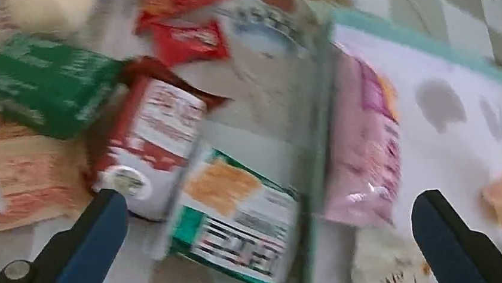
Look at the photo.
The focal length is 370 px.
Operator: Cropping away the upper part of the picture bit by bit, which of the pink packet at (361, 140) or the green packet at (48, 84) is the last to remain?
Robot: the pink packet
Operator: Someone told to hand over the right one of the pink packet at (361, 140) and the red-white packet at (155, 136), as seen in this photo, gives the pink packet at (361, 140). Was that wrong?
Robot: no
Operator: Moving the center of a region of interest from the green packet at (48, 84) over to the pink packet at (361, 140), is the horizontal move to the left or right?
Robot: right
Operator: Suppose the green packet at (48, 84) is pushed on its right side, camera view. Does it slide toward the red-white packet at (155, 136)?
Robot: no
